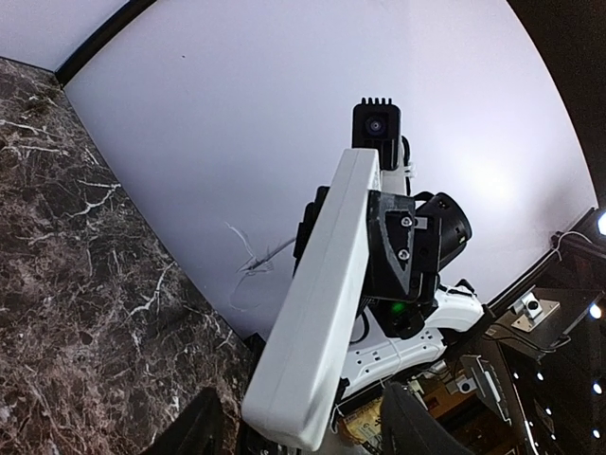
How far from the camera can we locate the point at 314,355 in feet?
0.299

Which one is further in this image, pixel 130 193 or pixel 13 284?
pixel 130 193

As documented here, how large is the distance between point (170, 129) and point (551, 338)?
90.0cm

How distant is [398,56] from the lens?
56.6cm

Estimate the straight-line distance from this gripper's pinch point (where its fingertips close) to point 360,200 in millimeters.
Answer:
87

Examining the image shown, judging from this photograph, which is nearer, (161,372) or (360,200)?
(360,200)

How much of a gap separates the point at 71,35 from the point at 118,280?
516mm

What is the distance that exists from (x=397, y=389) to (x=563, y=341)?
659 mm

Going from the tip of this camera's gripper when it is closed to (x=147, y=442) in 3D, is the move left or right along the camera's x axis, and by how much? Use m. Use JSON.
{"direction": "left", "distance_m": 0.153}

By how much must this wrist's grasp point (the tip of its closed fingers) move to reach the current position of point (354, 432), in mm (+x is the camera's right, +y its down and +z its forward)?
(143, 444, 587)

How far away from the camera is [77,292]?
1.003ft

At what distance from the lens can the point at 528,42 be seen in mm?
547

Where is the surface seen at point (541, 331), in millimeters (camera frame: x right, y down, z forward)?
(565, 235, 572)

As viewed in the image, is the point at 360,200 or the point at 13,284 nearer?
the point at 360,200

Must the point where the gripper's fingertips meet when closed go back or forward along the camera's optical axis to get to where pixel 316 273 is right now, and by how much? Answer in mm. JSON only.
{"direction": "forward", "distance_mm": 22}

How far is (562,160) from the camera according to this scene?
23.90 inches

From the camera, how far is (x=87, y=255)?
0.357 m

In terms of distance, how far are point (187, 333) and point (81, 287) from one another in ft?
0.607

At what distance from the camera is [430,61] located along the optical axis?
0.566 meters

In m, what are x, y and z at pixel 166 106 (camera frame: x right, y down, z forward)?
(-0.256, -0.242, 0.581)

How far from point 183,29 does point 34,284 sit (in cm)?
55.3

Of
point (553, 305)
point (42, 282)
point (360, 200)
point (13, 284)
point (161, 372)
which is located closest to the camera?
point (360, 200)

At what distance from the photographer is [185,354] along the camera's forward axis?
0.419m

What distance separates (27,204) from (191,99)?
380 millimetres

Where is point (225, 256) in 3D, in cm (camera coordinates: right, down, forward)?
(-13.9, 5.6, 64.5)

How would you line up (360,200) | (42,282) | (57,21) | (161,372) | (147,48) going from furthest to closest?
(147,48)
(57,21)
(161,372)
(42,282)
(360,200)

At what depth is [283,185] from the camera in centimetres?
61.9
